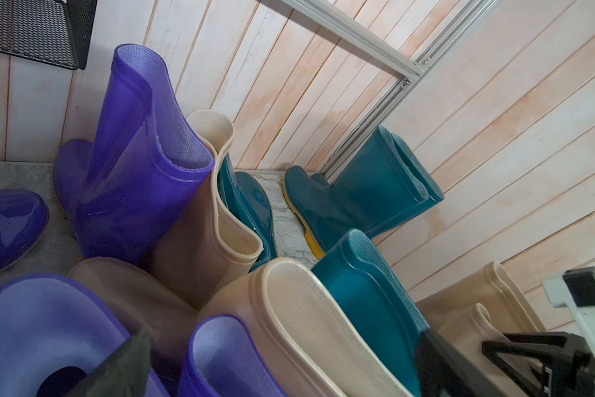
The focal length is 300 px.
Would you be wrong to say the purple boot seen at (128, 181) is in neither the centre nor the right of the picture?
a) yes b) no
b
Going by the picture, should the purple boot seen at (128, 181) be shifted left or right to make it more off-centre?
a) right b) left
b
